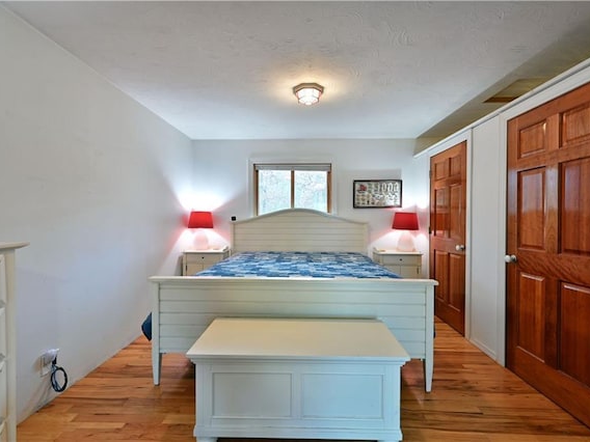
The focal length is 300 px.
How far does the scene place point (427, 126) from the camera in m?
3.55

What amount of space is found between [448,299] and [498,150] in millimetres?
1599

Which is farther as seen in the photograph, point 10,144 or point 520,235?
point 520,235

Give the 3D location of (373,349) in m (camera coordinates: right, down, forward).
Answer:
(0.40, 0.66, 1.51)

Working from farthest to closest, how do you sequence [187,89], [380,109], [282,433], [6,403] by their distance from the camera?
[380,109]
[187,89]
[282,433]
[6,403]

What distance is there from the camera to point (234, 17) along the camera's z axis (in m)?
1.54

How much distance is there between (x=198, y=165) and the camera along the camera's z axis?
4.20 meters

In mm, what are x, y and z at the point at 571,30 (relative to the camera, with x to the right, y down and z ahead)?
(1554, -1071, 1657)

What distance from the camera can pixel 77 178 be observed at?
6.66 ft

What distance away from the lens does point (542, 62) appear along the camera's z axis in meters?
2.01

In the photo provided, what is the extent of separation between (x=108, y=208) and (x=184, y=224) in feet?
5.27

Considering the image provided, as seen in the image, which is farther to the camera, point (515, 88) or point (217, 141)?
point (217, 141)

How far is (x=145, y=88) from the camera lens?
2447 millimetres

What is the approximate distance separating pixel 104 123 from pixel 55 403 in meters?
1.93

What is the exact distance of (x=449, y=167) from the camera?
3.10 meters

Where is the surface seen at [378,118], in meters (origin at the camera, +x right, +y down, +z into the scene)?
(0.92, -1.13, 3.27)

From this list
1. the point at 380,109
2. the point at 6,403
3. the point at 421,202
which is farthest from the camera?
the point at 421,202

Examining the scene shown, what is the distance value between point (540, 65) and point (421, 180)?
1848 mm

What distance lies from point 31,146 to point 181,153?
2183mm

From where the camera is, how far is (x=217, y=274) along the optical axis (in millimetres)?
2301

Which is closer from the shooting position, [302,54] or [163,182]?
[302,54]

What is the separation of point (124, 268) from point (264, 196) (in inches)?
82.7

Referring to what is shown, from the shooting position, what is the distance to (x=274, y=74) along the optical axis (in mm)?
2174
